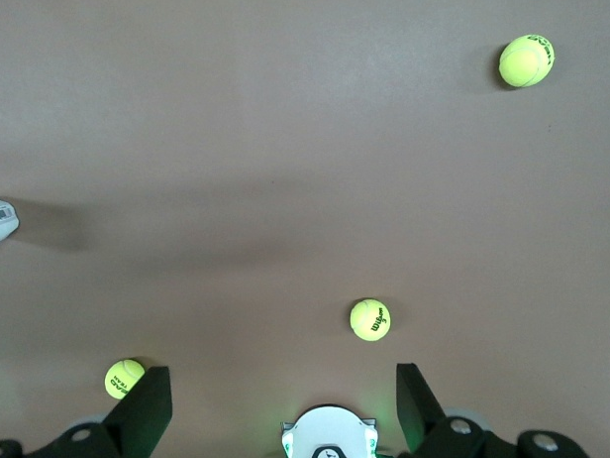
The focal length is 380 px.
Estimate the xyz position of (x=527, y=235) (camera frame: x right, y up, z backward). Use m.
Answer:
(0.376, -0.011, -0.639)

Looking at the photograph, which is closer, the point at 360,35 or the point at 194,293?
the point at 360,35

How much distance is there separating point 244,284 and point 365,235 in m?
0.232

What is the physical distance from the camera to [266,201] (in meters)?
0.642

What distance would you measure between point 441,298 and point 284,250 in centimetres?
29.2

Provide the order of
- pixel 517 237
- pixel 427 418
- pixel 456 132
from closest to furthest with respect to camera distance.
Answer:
1. pixel 427 418
2. pixel 456 132
3. pixel 517 237

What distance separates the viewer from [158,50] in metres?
0.581

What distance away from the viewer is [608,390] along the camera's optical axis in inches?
28.22

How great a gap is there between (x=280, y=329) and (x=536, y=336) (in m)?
0.470

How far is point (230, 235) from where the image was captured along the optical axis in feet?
2.172

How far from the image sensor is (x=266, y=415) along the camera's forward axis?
76.7 cm

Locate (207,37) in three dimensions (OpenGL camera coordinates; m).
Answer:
(-0.146, 0.287, -0.573)

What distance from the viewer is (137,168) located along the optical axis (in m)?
0.635

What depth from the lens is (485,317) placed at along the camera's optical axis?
0.686m

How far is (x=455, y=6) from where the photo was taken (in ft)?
1.793

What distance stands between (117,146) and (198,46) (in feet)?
0.684

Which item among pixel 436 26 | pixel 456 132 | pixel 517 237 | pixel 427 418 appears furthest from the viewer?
pixel 517 237

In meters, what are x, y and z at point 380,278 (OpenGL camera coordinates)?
(0.133, -0.086, -0.673)

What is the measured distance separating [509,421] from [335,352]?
0.381m

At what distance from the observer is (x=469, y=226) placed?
639mm

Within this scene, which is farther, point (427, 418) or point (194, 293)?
point (194, 293)

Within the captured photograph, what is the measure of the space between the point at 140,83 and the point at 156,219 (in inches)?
8.62
